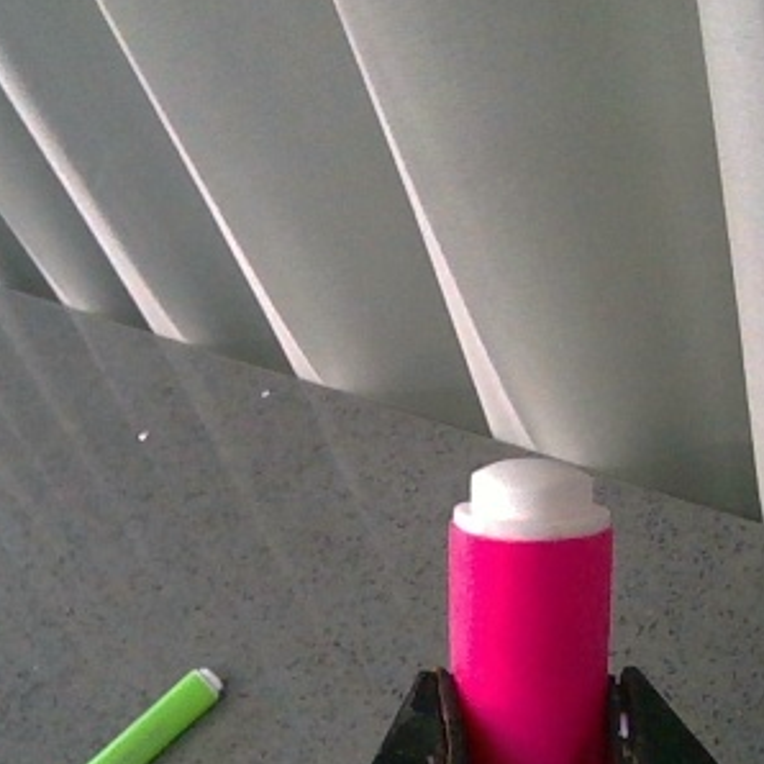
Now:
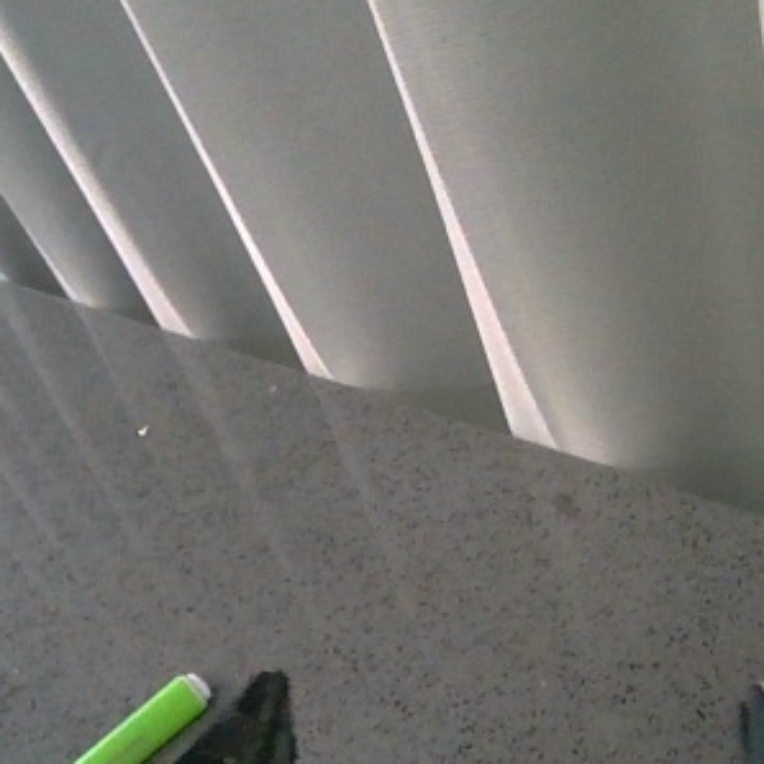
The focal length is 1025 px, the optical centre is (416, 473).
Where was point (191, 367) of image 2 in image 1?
[185, 373]
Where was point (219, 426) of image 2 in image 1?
[214, 429]
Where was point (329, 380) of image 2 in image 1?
[318, 385]
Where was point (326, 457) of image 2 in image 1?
[318, 458]
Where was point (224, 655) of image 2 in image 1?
[232, 649]
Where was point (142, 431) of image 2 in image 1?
[141, 436]
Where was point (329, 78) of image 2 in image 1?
[314, 108]
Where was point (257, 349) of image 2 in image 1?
[248, 355]
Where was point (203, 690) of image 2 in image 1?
[215, 683]
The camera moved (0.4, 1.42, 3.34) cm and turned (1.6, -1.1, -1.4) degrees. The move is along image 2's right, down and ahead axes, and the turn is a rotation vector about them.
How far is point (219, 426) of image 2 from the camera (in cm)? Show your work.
Match in image 1: (214, 429)
Lens distortion: small
Corrected for the turn = (214, 429) rotated by (-1.6, 1.1, 1.4) degrees = (235, 453)
Disparity in y = 453 − 426 = 27 px
Pixels from centre = 453 − 473 = -20 px
Depth = (focal length × move down − pixels from centre × move ahead) / disparity = (1025 × 1.42 − (-20) × 3.34) / 27 = (1455.5 − (-66.8)) / 27 = 1522.3 / 27 = 56.4 cm
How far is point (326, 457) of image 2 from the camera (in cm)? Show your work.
Match in image 1: (318, 458)
Lens distortion: small
Corrected for the turn = (318, 458) rotated by (-1.6, 1.1, 1.4) degrees = (338, 484)
Disparity in y = 484 − 457 = 27 px
Pixels from centre = 484 − 473 = 11 px
Depth = (focal length × move down − pixels from centre × move ahead) / disparity = (1025 × 1.42 − 11 × 3.34) / 27 = (1455.5 − 36.74) / 27 = 1418.76 / 27 = 52.5 cm
